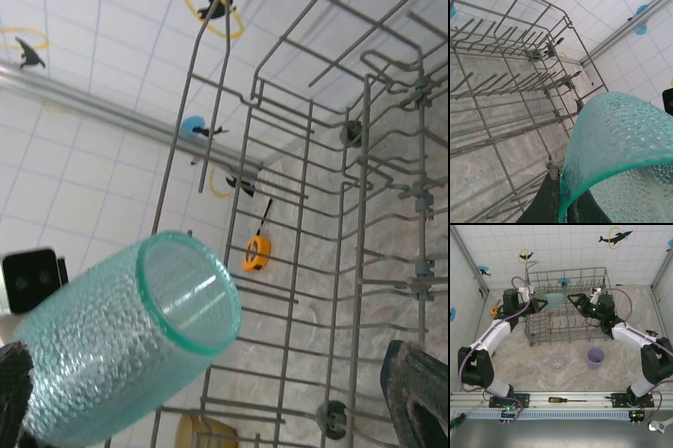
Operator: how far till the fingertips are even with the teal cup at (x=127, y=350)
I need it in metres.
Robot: Approximately 0.029 meters
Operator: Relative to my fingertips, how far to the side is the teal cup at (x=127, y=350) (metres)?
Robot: 0.027 meters to the left
